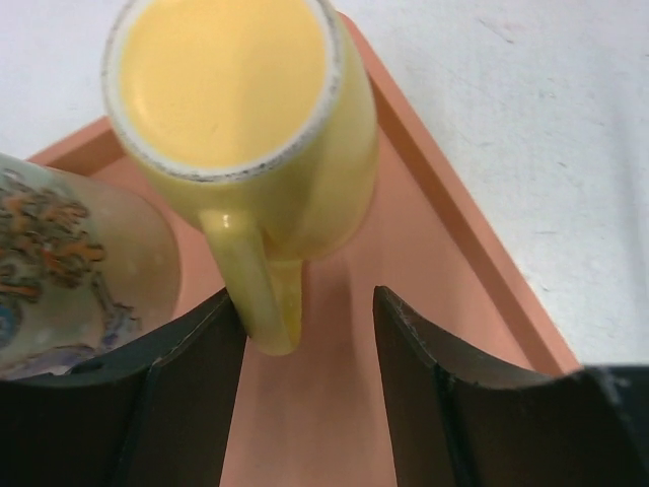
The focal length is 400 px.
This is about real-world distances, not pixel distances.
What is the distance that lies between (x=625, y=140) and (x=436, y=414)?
0.20 meters

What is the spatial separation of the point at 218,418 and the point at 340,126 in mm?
85

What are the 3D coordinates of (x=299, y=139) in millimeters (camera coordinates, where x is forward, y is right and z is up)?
(81, -5, 22)

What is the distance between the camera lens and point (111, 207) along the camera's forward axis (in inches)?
5.75

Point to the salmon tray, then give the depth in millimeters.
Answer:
(446, 253), 181 millimeters

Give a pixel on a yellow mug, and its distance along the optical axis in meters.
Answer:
(243, 123), 0.080 meters

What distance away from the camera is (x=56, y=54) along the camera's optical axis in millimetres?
223

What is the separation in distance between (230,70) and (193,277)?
0.13m

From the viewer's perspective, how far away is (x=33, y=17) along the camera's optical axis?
0.23 meters

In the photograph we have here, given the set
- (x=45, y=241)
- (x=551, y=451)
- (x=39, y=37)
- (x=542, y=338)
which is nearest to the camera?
(x=551, y=451)

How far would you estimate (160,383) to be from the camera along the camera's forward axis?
72 mm

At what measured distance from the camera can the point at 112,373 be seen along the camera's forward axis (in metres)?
0.07

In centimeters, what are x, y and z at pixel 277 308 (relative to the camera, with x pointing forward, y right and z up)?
(11.4, -1.3, -1.7)

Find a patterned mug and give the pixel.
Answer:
(71, 265)

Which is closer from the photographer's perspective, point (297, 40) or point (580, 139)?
point (297, 40)

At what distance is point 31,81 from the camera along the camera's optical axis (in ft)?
0.73

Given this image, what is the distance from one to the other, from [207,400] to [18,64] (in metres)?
0.24

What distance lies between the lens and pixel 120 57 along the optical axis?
83 millimetres

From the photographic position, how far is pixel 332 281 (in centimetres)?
18.5

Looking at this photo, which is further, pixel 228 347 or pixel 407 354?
pixel 228 347
